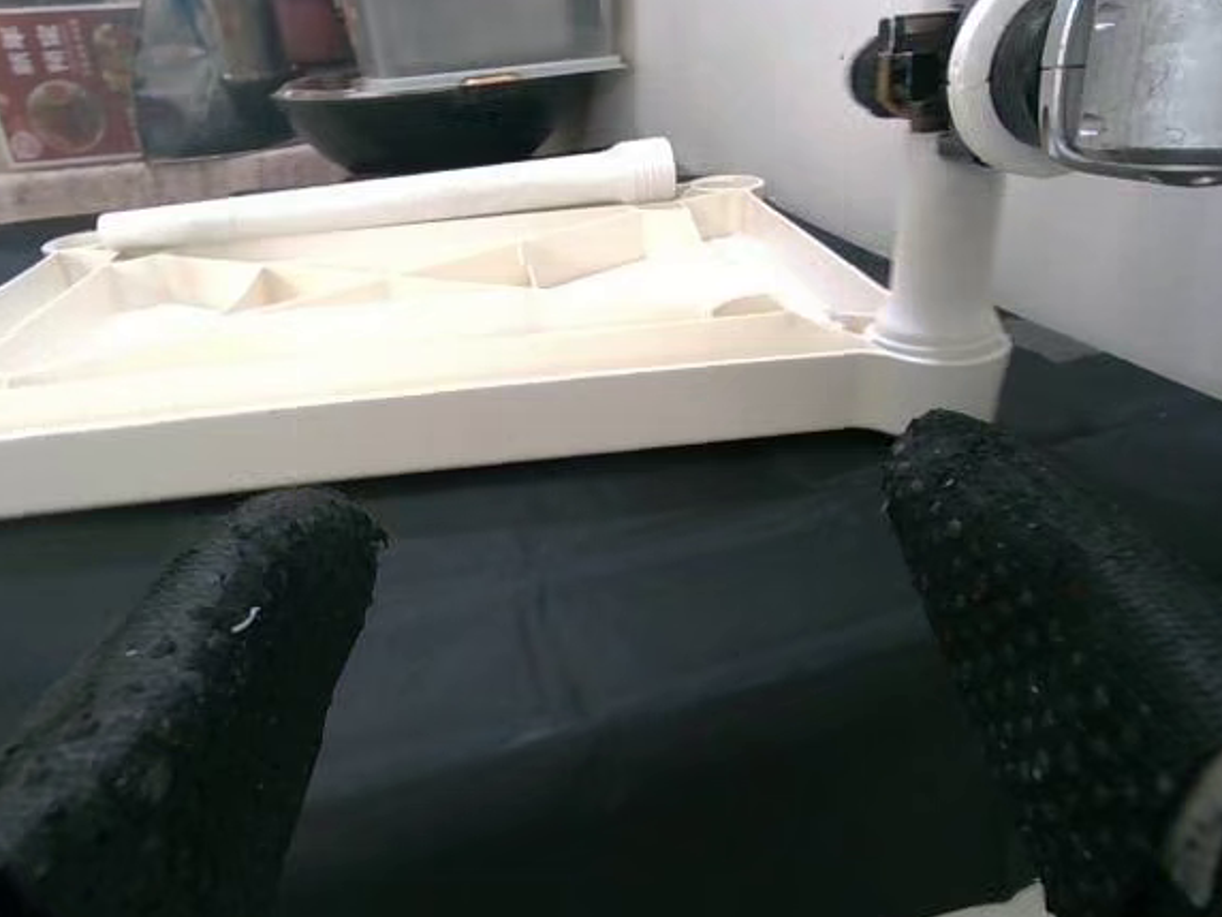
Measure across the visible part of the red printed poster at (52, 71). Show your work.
Actual size ≈ 18.2 cm
Endpoints: (50, 7), (57, 163)
Size in the image = √((57 − 50)² + (163 − 7)²) = 156 px
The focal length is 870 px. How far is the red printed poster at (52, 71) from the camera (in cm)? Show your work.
Depth = focal length × actual size / size in the image = 870 × 18.2 / 156 = 101.5 cm
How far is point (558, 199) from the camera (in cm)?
58.4
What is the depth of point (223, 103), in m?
1.118
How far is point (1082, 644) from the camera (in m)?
0.067
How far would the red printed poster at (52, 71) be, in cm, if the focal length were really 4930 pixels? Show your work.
Depth = focal length × actual size / size in the image = 4930 × 18.2 / 156 = 575.2 cm
